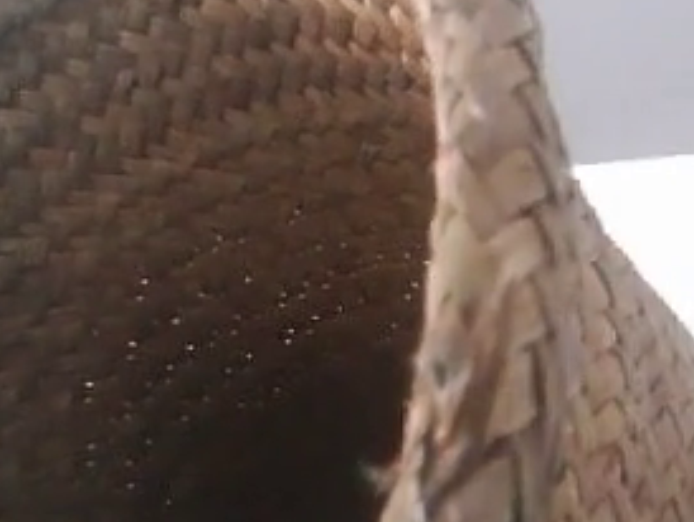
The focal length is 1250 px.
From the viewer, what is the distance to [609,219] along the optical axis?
0.431 m

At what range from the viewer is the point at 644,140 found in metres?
0.451

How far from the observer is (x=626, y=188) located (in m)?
0.436

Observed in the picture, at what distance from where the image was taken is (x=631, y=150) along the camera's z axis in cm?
45.8
